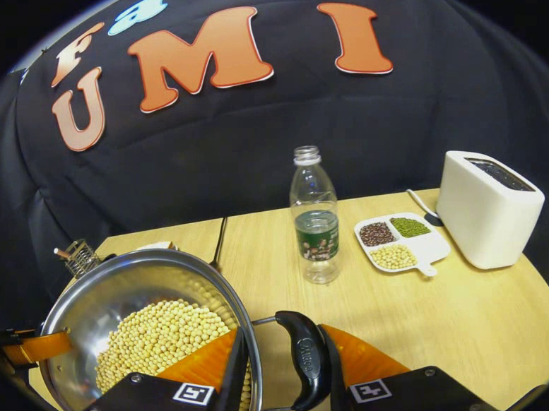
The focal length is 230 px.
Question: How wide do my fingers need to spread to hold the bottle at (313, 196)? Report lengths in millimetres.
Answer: About 55mm.

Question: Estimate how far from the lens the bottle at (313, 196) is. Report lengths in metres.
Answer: Its depth is about 0.256m.

